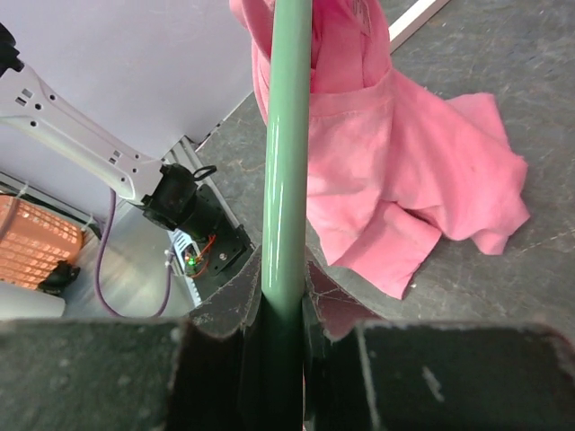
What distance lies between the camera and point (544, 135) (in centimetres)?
36.8

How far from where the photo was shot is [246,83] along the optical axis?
32.04 inches

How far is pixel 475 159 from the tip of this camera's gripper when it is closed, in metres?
0.236

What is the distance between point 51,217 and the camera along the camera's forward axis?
30.43 inches

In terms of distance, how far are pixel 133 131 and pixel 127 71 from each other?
126mm

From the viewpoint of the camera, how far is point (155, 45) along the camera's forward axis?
683mm

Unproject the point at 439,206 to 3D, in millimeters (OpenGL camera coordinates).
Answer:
(139, 10, -320)

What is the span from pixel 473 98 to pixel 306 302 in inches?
16.53

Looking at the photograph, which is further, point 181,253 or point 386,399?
point 181,253

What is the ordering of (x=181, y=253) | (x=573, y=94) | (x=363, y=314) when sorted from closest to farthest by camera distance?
(x=363, y=314)
(x=573, y=94)
(x=181, y=253)

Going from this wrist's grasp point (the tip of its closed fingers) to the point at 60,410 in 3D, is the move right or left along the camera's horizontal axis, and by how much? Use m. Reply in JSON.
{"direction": "left", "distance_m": 0.017}

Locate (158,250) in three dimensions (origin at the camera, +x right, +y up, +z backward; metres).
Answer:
(-0.241, -0.063, -0.655)

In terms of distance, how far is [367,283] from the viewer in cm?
40.0

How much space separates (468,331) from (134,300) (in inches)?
26.51

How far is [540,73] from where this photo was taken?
1.322 feet

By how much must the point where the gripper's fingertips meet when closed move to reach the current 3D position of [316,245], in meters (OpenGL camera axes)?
(0.040, -0.021, -0.312)

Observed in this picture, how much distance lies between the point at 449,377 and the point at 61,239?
0.929 metres

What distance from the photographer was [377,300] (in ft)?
1.263

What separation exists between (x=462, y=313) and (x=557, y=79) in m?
0.286

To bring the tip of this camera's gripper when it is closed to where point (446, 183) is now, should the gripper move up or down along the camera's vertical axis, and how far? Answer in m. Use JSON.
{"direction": "up", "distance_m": 0.047}

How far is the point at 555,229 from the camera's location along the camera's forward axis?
0.323 metres

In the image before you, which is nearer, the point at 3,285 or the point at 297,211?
the point at 297,211

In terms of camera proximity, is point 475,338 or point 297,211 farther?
point 297,211

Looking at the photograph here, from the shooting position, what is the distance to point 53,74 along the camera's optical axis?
0.632 meters

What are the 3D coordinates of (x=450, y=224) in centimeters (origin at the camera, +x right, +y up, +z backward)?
(15.3, -0.7, -32.7)

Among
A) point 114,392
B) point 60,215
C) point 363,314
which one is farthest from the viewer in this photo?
point 60,215

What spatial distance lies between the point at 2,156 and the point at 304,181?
797mm
